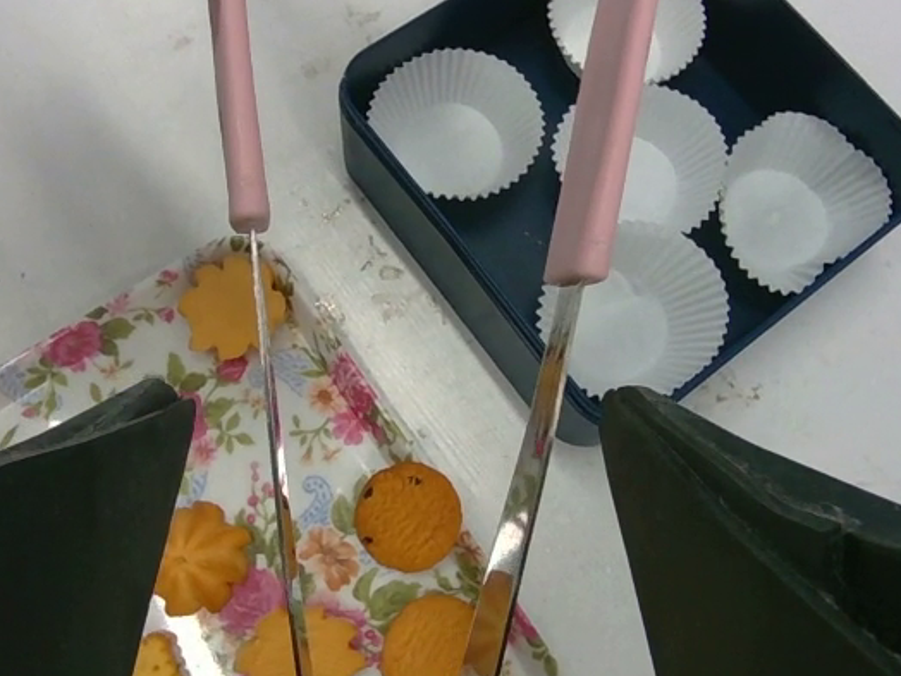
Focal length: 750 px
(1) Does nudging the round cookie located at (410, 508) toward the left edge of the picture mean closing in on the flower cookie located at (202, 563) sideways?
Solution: Yes.
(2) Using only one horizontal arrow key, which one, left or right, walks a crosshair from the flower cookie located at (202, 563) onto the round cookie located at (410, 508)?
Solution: Right.
